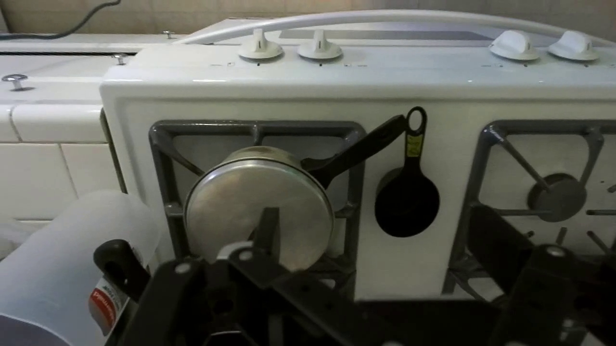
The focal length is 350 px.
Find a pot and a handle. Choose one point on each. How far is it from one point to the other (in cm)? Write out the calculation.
Pot: pixel (262, 179), depth ≈ 34.9 cm
Handle: pixel (116, 261), depth ≈ 33.2 cm
Gap across the image ≈ 15.5 cm
Depth gap = 34.9 − 33.2 = 1.7 cm
Total distance = √(gap across the image² + depth gap²) = √(15.5² + 1.7²) = 15.6 cm
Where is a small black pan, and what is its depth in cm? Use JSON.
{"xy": [407, 203], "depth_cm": 42.5}
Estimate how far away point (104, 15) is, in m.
1.21
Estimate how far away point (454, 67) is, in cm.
42.6
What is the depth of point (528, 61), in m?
0.44
